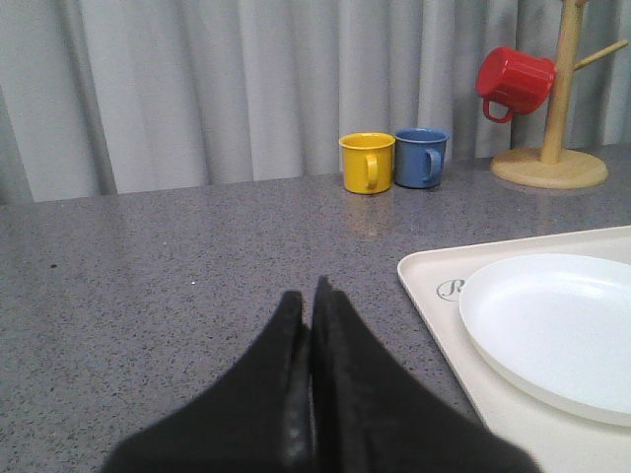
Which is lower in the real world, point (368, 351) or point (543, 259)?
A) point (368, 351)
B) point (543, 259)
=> B) point (543, 259)
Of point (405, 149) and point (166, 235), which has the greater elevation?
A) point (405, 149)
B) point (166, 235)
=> A) point (405, 149)
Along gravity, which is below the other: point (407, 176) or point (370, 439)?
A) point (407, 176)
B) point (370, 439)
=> A) point (407, 176)
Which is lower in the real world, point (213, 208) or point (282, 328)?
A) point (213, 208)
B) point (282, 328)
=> A) point (213, 208)
